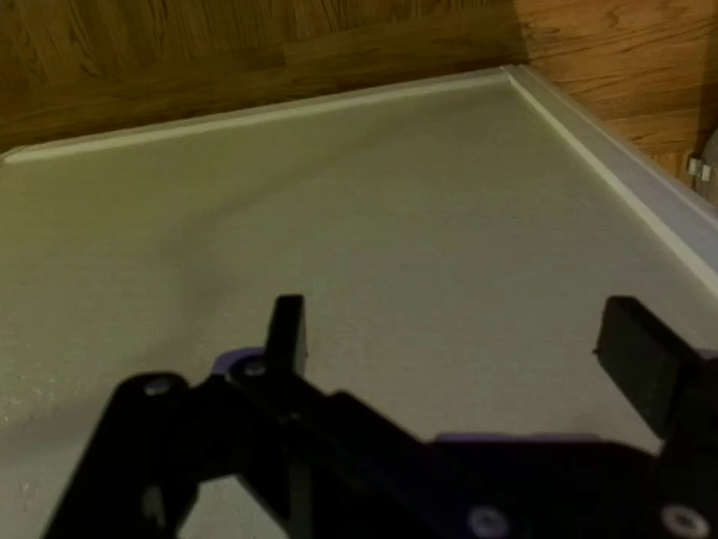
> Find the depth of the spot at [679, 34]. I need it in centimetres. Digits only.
127.4
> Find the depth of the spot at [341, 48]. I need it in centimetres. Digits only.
136.3
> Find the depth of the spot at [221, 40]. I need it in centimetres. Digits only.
138.3
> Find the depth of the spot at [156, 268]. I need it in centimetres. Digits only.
64.9
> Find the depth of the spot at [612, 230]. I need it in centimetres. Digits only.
52.5
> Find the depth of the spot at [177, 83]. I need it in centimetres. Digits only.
144.8
